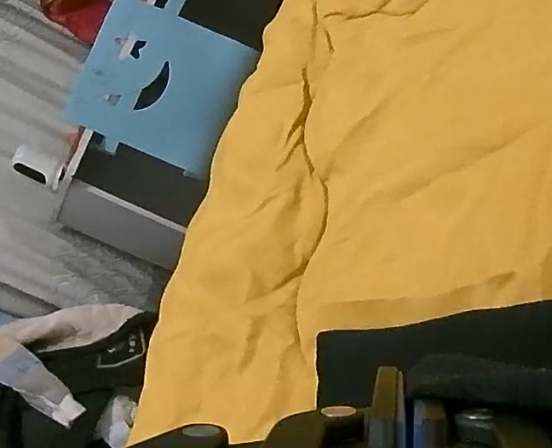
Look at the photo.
Q1. I need the actual distance from the point at (307, 444) to the point at (464, 290), not the on-screen one. Report lengths in meters.
A1. They're about 0.163 m apart.

Q2. Does the point at (173, 338) fall at a range of less than 0.9 m from the camera? (yes/no)
A2. yes

Q3. I'm wondering how far the point at (57, 35) is from the point at (173, 338). Report lengths in meters.
A3. It's about 2.264 m.

Q4. Give me the depth of the point at (277, 381). Report lengths in meters.
A4. I'd estimate 0.338 m.

Q5. In this picture, how far from the camera is the point at (307, 444) in meters?
A5. 0.093 m.

Q6. Find the distance between the point at (542, 290) and the point at (277, 381). Report lengths in meters.
A6. Around 0.174 m.

Q7. What distance separates the point at (542, 290) from the camera in meters?
A7. It's about 0.205 m away.

